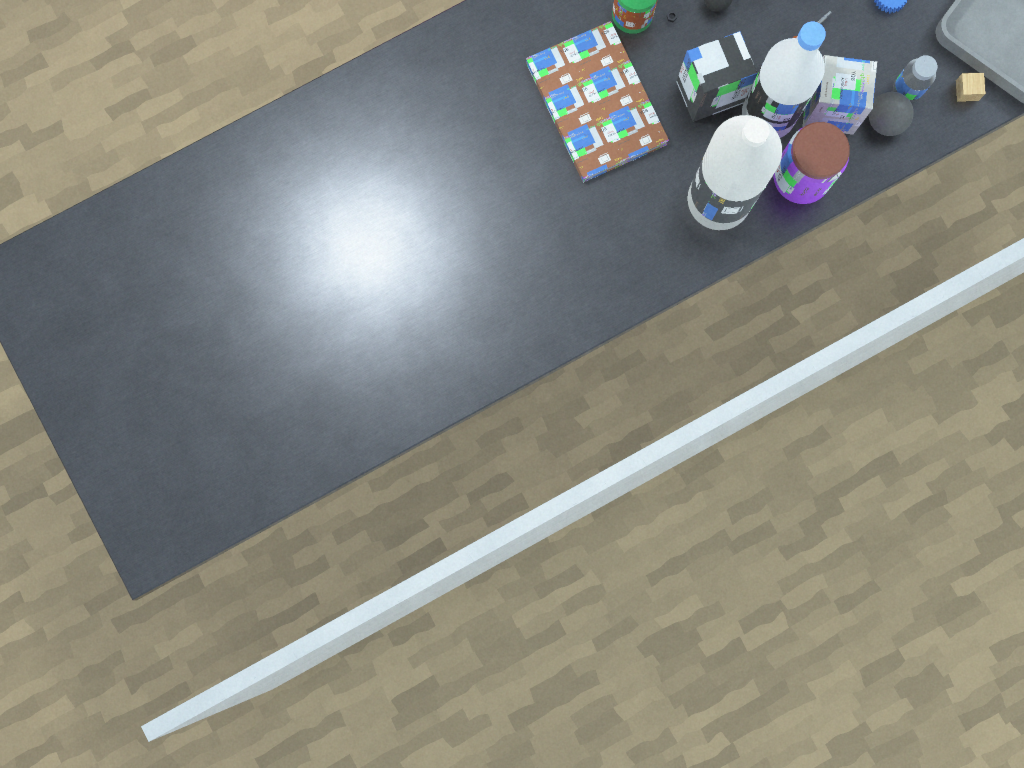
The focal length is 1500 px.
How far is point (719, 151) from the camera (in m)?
1.819
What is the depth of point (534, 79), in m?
2.083
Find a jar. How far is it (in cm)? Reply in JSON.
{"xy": [812, 162], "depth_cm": 193.8}
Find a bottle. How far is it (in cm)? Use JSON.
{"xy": [787, 79], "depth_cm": 187.3}
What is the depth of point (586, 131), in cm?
205.8
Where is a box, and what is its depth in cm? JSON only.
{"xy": [843, 94], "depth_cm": 196.9}
